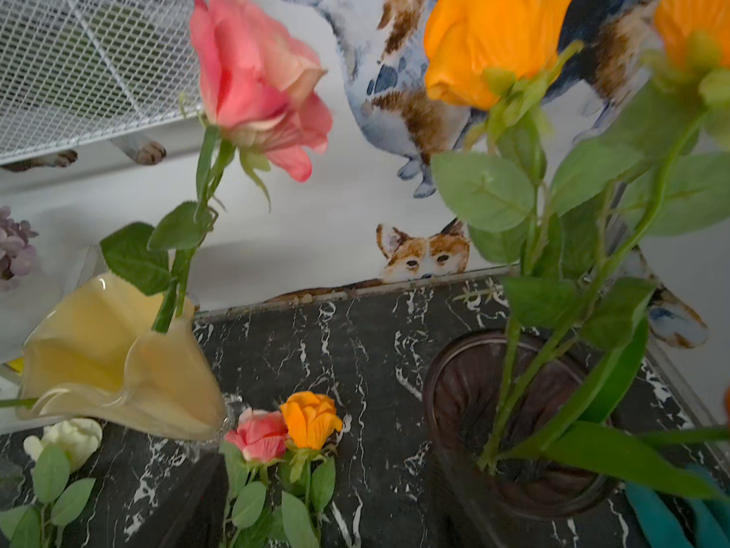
The estimated width of the orange rose at <308, 411> is 0.059 meters.
The real width of the leaf at <136, 264> is roughly 0.027 meters.
Between the orange rose at <308, 411> and the orange tulip at <497, 17>, the more distant from the lens is the orange rose.
